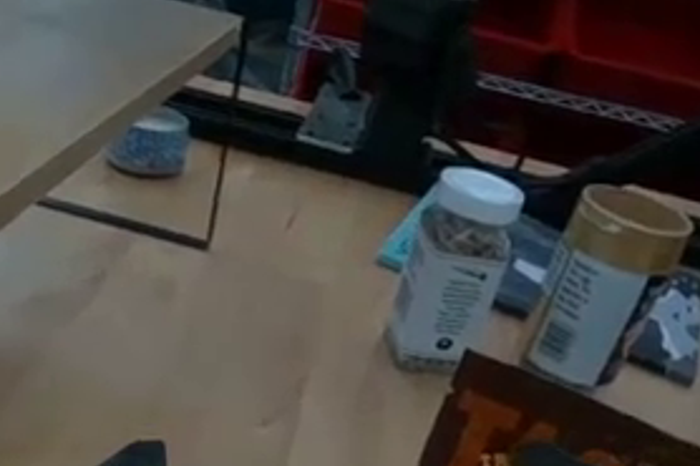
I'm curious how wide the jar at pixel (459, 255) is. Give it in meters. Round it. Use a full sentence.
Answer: The physical width of the jar at pixel (459, 255) comes out to 0.05 meters.
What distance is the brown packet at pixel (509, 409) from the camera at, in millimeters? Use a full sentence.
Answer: The depth of the brown packet at pixel (509, 409) is 245 millimeters.
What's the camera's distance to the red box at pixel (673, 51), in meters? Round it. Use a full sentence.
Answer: The distance between the lens and the red box at pixel (673, 51) is 1.87 meters.
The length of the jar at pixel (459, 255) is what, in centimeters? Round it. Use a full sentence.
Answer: The longest measurement of the jar at pixel (459, 255) is around 11 centimeters.
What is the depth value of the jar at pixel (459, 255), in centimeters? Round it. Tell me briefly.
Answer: The jar at pixel (459, 255) sits 42 centimeters from the camera.
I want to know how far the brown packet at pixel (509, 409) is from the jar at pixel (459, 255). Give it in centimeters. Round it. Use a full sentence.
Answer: Measured in 3D, the distance from the brown packet at pixel (509, 409) to the jar at pixel (459, 255) is 19 centimeters.
